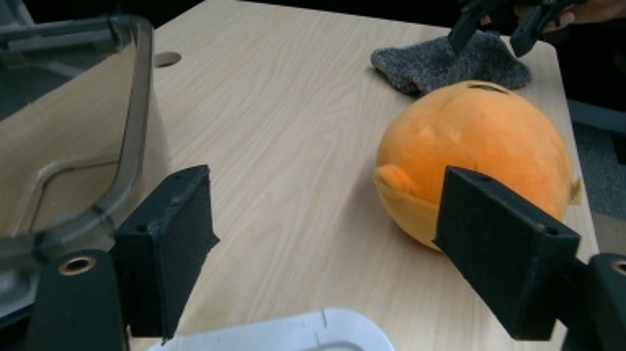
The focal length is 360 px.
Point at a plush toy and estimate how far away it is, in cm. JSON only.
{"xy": [478, 155], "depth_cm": 21.1}
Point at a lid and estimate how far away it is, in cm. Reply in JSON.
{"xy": [291, 345], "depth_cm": 21.5}
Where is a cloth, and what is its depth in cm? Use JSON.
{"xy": [445, 61], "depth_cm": 41.0}
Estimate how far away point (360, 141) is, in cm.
36.9
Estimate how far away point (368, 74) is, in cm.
46.7
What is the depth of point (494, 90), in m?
0.249
